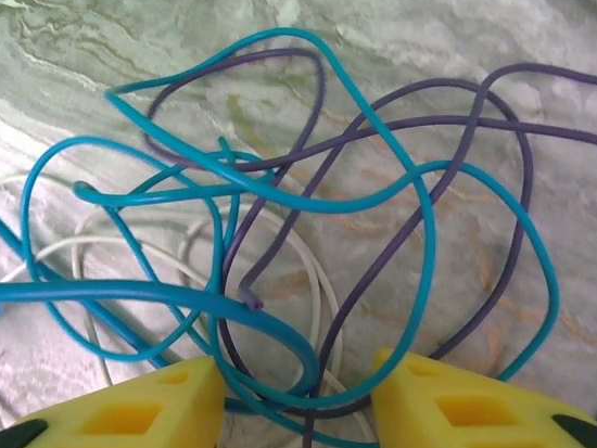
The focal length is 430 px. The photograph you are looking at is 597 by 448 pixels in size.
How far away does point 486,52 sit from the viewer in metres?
0.10

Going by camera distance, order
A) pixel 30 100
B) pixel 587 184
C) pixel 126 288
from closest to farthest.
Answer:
pixel 126 288 < pixel 587 184 < pixel 30 100

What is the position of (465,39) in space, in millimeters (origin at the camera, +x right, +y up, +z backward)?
(41, 45, -102)

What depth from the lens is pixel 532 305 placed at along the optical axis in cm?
9.4

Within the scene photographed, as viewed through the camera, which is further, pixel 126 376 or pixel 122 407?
pixel 126 376

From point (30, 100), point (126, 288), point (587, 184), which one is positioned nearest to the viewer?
point (126, 288)

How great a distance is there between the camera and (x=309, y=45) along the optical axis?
0.11 meters

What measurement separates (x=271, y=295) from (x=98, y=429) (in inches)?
1.81

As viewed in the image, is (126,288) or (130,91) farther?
(130,91)

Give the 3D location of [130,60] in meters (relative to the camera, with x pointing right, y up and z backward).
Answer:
(-0.046, 0.045, -0.114)

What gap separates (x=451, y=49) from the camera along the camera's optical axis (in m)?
0.10

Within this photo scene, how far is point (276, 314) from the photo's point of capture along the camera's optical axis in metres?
0.10

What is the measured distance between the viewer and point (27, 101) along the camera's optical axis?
11.8 cm

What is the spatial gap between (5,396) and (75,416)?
0.06 meters

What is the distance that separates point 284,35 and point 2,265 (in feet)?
0.32

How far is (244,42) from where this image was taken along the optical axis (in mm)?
109

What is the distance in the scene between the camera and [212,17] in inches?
4.41

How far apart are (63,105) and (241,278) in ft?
0.23

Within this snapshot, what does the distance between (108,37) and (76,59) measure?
0.036ft

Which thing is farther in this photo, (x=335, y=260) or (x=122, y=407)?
(x=335, y=260)

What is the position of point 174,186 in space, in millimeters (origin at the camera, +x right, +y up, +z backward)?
(-32, 10, -109)

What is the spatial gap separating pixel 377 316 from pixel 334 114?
50 mm

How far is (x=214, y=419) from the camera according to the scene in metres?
0.09
